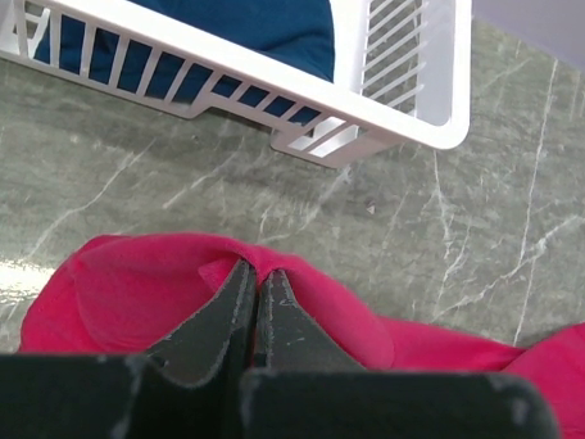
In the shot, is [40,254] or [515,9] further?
[515,9]

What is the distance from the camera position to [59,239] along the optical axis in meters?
0.356

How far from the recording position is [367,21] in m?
0.495

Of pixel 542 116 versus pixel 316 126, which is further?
pixel 542 116

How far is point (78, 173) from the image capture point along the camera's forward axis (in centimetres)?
37.1

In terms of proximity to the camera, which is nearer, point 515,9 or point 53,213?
point 53,213

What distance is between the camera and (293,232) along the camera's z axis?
0.439 m

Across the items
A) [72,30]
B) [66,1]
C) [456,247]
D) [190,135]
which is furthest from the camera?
[456,247]

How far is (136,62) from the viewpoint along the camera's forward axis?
1.073 ft

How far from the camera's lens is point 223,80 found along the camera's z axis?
33.1cm

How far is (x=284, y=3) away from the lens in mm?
380

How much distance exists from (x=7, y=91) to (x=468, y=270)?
1.465ft

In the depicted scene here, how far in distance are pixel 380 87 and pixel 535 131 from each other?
27.2cm

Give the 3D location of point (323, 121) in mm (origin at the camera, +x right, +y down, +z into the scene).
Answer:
(24, -74, 380)

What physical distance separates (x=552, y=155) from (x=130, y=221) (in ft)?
1.683

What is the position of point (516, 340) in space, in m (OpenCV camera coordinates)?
(0.232, 0.126, 0.525)

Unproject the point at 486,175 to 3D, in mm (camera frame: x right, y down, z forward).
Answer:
(217, -49, 563)

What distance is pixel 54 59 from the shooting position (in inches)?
13.36

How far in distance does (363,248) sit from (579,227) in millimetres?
318

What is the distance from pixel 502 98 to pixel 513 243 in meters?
0.180

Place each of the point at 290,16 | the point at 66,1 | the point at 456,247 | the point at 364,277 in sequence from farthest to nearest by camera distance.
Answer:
the point at 456,247 > the point at 364,277 > the point at 290,16 > the point at 66,1

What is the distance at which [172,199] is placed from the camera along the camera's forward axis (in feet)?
1.306

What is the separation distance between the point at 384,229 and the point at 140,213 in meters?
0.228
